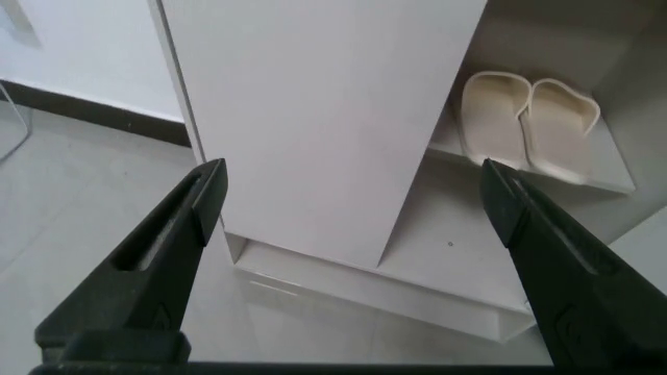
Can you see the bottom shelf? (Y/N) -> Y
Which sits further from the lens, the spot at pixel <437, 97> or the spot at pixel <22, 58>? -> the spot at pixel <22, 58>
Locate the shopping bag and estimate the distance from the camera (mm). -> not found
